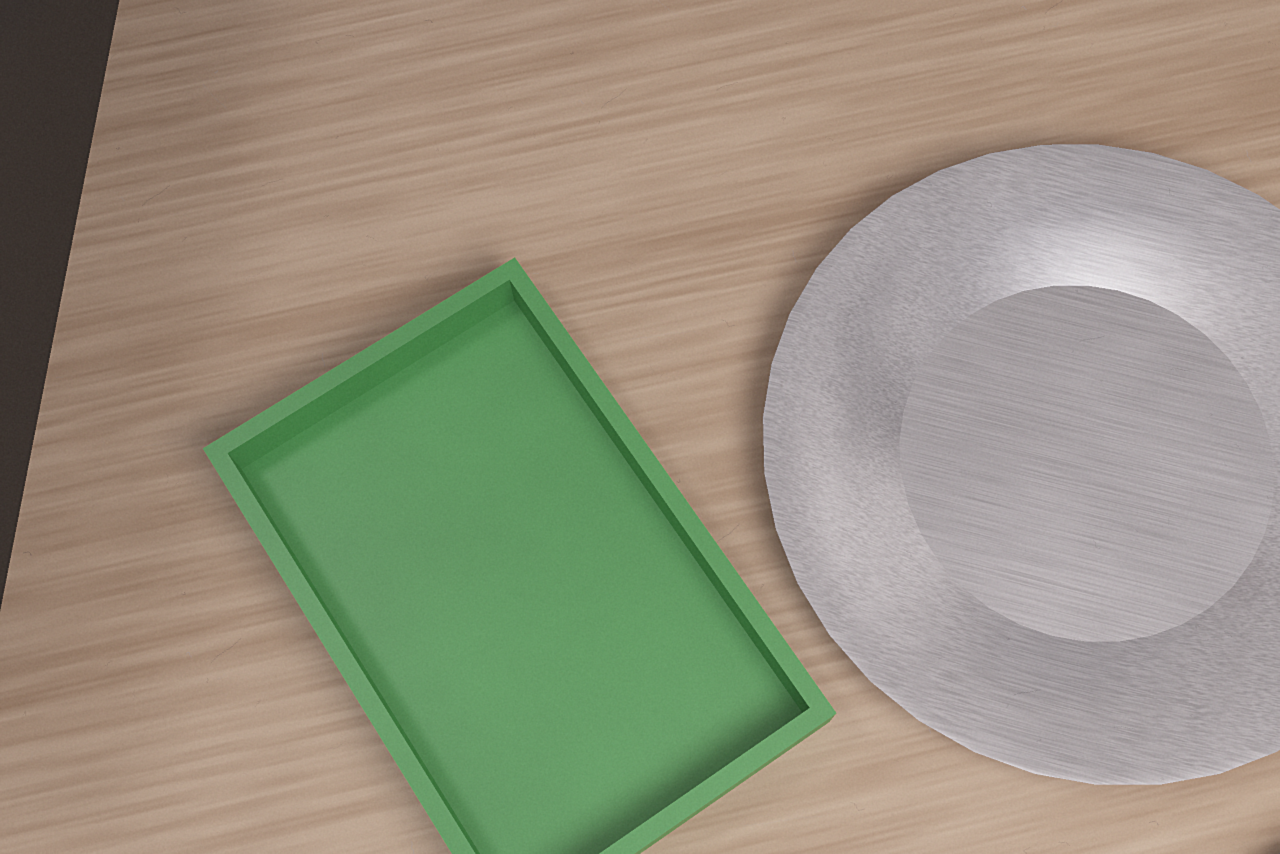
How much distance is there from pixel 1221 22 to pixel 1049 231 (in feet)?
0.36

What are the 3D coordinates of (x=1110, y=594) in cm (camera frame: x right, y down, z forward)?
(14.7, 5.2, 49.9)

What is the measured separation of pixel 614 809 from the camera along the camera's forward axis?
48.1 centimetres

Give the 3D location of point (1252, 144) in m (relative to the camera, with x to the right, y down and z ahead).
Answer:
(0.211, -0.097, 0.550)

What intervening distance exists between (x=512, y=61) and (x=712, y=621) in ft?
0.69

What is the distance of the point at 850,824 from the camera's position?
0.48m

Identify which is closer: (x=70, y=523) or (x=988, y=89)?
(x=70, y=523)

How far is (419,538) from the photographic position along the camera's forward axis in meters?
0.51

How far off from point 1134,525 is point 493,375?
0.693 ft

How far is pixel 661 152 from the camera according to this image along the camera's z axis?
1.809 ft

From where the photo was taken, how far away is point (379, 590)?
502 millimetres

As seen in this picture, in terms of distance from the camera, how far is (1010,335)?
525mm

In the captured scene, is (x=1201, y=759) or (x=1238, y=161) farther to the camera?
(x=1238, y=161)

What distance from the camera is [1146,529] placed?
1.656 ft

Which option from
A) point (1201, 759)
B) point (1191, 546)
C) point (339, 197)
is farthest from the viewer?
point (339, 197)

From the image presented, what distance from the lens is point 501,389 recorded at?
52.2 centimetres

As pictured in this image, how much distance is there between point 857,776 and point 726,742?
0.135 feet
